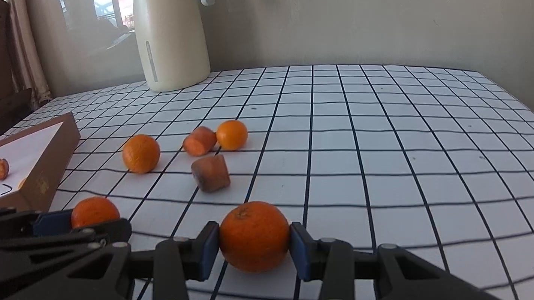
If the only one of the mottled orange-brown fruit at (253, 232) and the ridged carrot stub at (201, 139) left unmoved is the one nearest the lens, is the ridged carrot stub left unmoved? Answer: no
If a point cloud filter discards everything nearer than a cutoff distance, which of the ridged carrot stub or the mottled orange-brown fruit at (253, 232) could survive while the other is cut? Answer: the ridged carrot stub
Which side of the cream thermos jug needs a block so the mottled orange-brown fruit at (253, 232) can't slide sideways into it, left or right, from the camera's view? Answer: right
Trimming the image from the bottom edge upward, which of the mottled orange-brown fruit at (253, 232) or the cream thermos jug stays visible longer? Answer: the cream thermos jug
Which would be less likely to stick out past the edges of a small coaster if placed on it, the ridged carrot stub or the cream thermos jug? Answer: the ridged carrot stub
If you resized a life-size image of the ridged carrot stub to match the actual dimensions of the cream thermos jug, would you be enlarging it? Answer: yes
